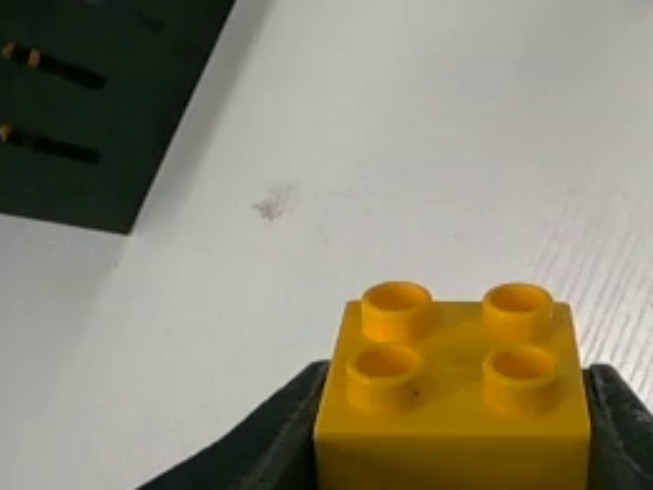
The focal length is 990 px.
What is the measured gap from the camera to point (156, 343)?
0.458 metres

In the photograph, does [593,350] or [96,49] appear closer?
[593,350]

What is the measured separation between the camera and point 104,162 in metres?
0.442

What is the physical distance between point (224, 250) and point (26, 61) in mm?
110

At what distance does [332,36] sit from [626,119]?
137 millimetres

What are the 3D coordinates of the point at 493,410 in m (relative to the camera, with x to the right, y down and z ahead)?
(0.019, 0.019, 0.109)

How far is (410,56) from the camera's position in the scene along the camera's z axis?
15.92 inches

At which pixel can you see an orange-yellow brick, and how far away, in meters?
[455,388], 0.114 meters

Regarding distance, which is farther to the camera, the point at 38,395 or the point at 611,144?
the point at 38,395

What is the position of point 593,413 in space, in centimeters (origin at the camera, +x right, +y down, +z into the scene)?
(3.3, 2.1, 11.6)

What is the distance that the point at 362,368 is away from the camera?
0.118m

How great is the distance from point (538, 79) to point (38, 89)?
0.192 meters

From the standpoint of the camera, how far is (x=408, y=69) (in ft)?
1.327

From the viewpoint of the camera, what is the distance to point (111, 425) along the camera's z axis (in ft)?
1.529

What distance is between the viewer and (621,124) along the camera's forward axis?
352 mm

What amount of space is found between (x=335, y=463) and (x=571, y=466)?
0.027 meters

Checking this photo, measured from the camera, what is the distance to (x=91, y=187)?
0.444 metres

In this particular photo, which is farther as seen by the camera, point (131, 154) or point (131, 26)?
point (131, 154)
